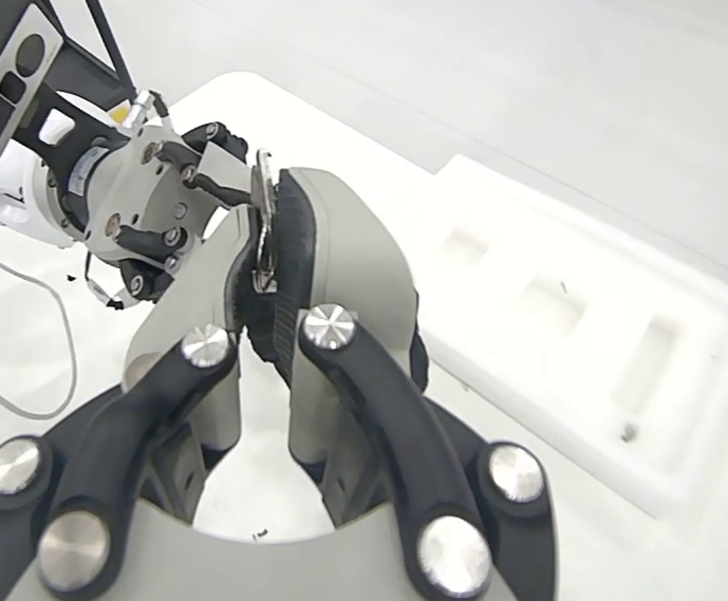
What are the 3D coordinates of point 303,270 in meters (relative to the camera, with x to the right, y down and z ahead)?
(-0.013, -0.006, 0.103)

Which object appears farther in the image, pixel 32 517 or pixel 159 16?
pixel 159 16

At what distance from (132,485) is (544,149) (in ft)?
5.32

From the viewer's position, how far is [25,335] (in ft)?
1.59

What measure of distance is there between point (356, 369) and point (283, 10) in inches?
89.24

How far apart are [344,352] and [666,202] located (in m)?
1.57

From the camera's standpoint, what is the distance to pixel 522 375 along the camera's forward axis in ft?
1.48

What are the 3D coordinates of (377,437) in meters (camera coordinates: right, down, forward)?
(0.001, 0.019, 0.076)

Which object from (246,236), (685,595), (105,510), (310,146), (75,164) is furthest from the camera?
(310,146)

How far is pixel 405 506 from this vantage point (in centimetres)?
7.0

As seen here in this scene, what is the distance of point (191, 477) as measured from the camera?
0.09 m

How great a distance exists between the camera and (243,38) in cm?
183.9

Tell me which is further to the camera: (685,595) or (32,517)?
(685,595)

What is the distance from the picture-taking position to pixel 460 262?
50.7 cm

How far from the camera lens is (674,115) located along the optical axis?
5.165 feet

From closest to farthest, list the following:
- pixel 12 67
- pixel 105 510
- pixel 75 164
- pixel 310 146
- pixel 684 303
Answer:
pixel 105 510 → pixel 12 67 → pixel 75 164 → pixel 684 303 → pixel 310 146

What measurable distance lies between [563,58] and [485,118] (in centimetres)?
44.9

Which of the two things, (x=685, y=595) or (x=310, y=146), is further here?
(x=310, y=146)

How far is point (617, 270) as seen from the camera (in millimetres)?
501

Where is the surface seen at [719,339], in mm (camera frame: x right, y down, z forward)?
(302, 33, 474)

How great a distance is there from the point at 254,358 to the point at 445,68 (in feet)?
5.13

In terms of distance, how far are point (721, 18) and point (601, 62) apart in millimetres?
588

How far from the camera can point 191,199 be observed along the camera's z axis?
0.764 feet
